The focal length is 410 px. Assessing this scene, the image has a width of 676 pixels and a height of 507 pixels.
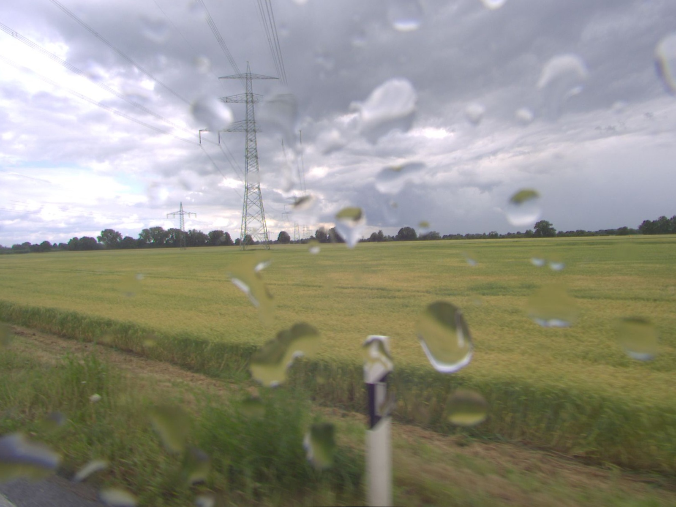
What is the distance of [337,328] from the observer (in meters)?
10.6

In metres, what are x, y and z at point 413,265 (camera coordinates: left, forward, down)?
(-7.61, 41.16, 1.18)

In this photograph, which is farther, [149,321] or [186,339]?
[149,321]

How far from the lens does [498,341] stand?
8825 millimetres

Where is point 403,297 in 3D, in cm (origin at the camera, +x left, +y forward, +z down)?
(-289, 1818, 186)

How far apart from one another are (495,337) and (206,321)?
791 centimetres

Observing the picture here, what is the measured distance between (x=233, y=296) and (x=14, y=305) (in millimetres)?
7783

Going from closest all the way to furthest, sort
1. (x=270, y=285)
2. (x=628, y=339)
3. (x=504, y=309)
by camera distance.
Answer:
(x=628, y=339) < (x=504, y=309) < (x=270, y=285)

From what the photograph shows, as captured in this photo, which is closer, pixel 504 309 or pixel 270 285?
pixel 504 309

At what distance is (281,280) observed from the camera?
27.5m

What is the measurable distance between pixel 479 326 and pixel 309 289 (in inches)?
470

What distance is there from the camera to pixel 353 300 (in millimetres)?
16841

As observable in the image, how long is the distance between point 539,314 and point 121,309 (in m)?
13.6

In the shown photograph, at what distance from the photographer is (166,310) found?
47.3ft

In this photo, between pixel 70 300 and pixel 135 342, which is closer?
pixel 135 342

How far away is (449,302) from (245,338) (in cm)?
916

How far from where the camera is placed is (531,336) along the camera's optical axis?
9.44 m

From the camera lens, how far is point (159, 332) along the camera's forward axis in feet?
32.8

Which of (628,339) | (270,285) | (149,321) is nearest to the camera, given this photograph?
(628,339)

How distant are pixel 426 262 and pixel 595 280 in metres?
25.5

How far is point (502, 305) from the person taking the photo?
14580 millimetres

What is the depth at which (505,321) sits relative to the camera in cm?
1105

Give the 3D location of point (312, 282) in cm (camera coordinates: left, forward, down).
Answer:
(151, 2499, 168)
